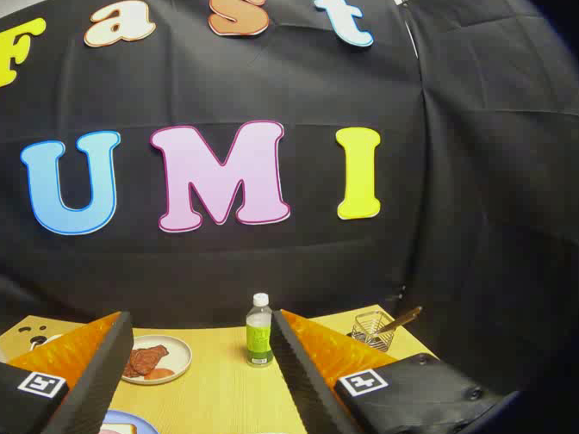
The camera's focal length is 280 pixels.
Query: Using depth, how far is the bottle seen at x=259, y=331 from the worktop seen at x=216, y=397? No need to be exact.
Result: 18 cm
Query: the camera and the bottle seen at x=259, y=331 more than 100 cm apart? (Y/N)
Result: N
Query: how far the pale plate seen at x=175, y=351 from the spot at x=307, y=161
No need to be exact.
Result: 65 cm
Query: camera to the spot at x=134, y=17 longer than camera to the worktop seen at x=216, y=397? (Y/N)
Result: Y
